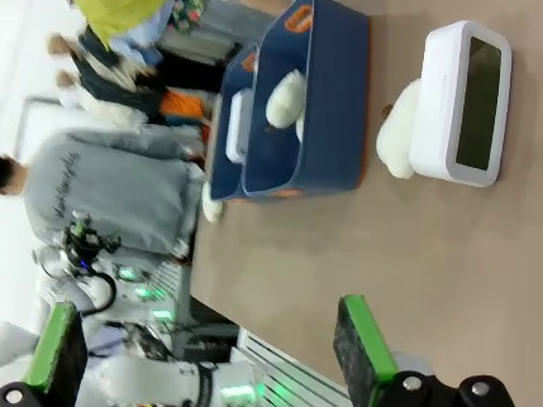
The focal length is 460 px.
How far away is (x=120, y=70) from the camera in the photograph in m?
2.876

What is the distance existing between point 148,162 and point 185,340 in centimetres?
96.4

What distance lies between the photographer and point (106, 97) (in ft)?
10.923

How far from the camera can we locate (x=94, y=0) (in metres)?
1.970

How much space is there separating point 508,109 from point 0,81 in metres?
5.300

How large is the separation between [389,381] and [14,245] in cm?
516.4

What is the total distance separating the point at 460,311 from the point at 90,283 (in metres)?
1.074

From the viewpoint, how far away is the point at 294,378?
0.954 meters

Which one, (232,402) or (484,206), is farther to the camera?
(232,402)

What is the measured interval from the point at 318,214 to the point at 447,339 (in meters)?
0.312

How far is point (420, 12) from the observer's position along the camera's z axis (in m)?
0.496

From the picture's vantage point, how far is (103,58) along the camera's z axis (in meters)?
2.753

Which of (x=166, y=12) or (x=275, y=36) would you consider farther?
(x=166, y=12)

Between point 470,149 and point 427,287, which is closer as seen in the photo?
point 470,149

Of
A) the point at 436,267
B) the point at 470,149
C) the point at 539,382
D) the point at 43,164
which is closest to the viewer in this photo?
the point at 539,382

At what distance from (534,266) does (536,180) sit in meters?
0.070

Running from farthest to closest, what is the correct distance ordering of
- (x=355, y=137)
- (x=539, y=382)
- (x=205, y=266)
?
(x=205, y=266) > (x=355, y=137) > (x=539, y=382)

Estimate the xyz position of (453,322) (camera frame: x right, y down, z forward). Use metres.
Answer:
(0.172, 0.113, 0.400)

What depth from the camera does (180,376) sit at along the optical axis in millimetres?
1043

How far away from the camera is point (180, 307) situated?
220.2 centimetres

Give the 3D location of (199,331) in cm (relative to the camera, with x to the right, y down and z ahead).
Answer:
(-35.8, 65.2, 223.8)

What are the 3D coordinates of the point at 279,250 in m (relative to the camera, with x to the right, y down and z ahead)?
(0.013, 0.081, 0.783)

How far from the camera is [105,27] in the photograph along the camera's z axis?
2.110 meters
